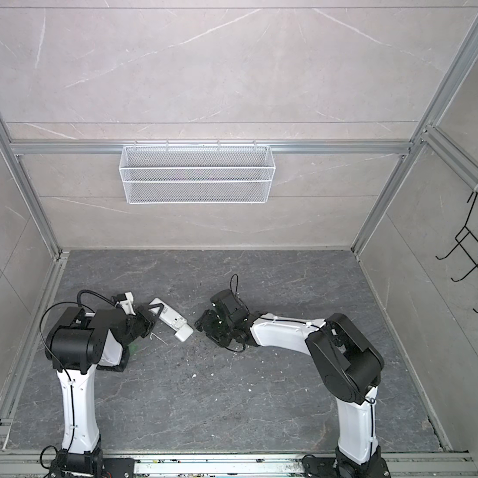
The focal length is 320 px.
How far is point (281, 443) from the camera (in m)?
0.799
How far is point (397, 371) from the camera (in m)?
0.927
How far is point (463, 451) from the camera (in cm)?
80.4
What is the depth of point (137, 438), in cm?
80.7
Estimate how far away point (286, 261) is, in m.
1.198
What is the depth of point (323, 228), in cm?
119.1
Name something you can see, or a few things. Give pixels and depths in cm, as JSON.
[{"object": "aluminium mounting rail", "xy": [417, 474], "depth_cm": 76.7}, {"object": "white wire mesh basket", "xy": [242, 176], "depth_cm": 90.2}]
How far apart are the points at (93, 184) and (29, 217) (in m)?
0.262
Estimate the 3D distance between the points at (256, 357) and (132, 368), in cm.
36.8
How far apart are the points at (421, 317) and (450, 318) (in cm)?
13.1
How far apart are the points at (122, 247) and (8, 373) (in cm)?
57.8
